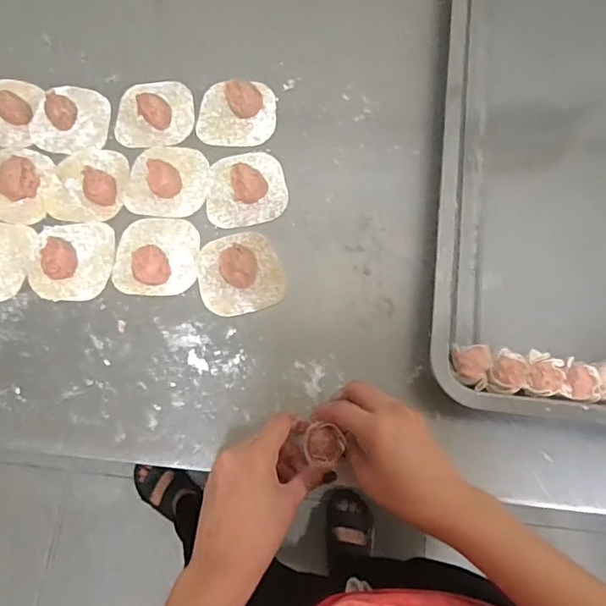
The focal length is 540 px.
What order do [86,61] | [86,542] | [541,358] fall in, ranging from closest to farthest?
[541,358] → [86,61] → [86,542]

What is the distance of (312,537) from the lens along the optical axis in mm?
1138

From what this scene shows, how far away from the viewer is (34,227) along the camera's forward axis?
52.0cm

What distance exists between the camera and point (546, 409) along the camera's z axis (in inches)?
16.64

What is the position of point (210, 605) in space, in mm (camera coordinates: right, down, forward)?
(-59, 191, 341)

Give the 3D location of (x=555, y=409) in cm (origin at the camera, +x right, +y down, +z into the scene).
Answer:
(19.8, 8.3, 42.4)

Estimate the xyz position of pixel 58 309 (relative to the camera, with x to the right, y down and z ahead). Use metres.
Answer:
(-0.225, 0.006, 0.498)

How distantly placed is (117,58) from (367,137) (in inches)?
11.14

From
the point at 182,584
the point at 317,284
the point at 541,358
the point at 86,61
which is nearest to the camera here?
the point at 182,584

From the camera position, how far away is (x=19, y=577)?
1104 mm

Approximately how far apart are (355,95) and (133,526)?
3.380 ft

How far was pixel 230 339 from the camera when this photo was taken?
49.0cm

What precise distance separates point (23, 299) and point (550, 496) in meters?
0.497

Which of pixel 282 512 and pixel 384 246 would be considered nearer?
pixel 282 512

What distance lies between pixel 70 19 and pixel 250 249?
33.8cm

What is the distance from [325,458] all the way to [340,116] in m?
0.340

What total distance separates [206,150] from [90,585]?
101.6 centimetres

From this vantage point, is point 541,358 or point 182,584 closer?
point 182,584

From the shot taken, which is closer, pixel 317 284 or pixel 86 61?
pixel 317 284

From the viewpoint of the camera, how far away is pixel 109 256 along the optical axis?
20.17 inches

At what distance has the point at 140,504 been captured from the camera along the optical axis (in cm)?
118.8

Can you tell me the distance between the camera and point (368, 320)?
49.1 centimetres

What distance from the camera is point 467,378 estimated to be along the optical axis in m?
0.448
